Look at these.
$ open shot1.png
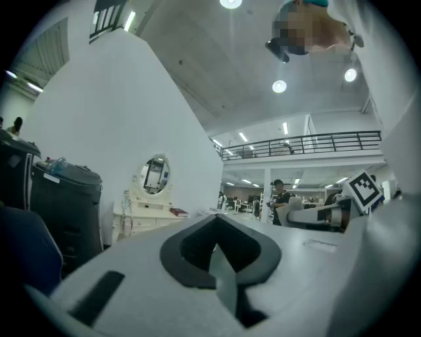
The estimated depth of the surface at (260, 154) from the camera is 4.0 metres.
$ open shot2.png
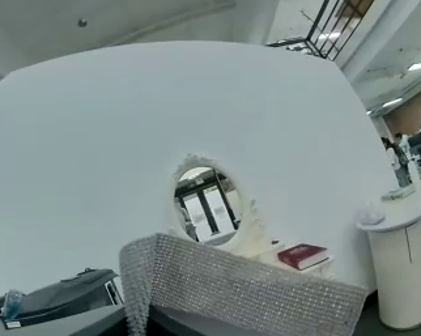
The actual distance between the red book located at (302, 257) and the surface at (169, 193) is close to 0.9 metres.
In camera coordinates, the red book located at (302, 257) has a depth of 0.9 metres.
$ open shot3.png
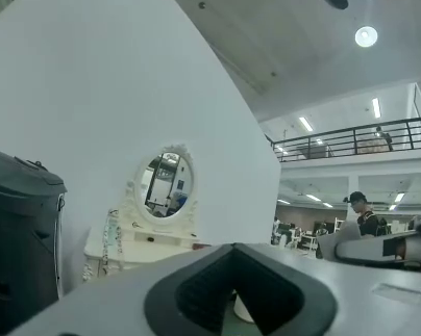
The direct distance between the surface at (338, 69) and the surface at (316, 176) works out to 3.0 metres.
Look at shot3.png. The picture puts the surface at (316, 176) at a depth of 3.3 metres.
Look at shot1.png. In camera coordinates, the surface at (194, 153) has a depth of 2.0 metres.
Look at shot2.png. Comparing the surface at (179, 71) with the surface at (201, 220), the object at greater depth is the surface at (179, 71).
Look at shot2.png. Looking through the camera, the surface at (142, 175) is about 1.3 metres away.
